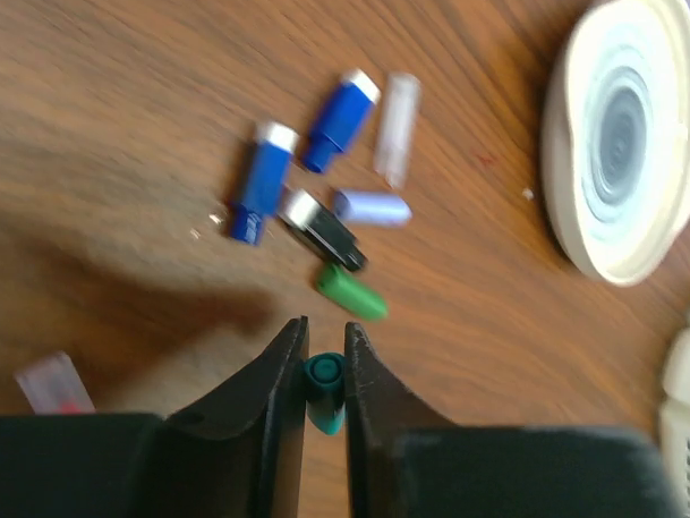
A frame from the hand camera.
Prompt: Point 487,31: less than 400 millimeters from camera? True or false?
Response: true

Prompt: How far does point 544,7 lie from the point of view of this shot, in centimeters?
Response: 23.5

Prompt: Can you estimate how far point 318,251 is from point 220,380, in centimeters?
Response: 5.9

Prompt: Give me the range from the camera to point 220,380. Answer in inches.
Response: 6.2

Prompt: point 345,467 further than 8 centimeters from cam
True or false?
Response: true

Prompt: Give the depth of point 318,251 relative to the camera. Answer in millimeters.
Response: 170

